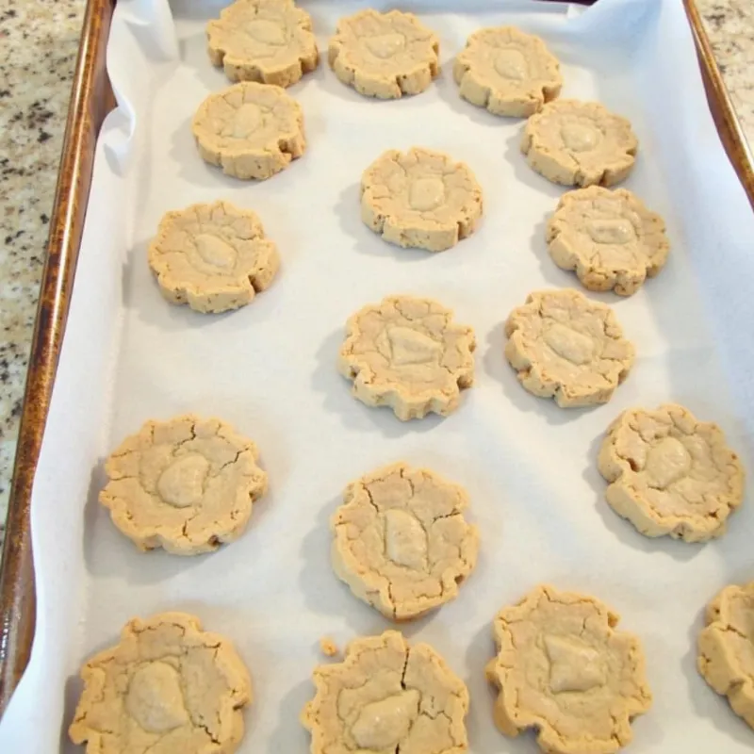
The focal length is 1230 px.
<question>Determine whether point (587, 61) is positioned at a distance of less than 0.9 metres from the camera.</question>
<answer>yep</answer>
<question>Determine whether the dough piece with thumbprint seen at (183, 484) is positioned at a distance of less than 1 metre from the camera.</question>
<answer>yep</answer>
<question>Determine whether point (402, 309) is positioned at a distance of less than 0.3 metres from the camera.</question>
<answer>nope</answer>
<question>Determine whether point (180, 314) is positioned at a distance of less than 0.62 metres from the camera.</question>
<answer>yep</answer>
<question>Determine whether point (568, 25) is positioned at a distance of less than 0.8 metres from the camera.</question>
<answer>yep</answer>
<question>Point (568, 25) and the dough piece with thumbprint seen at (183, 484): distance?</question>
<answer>about 29.4 centimetres</answer>
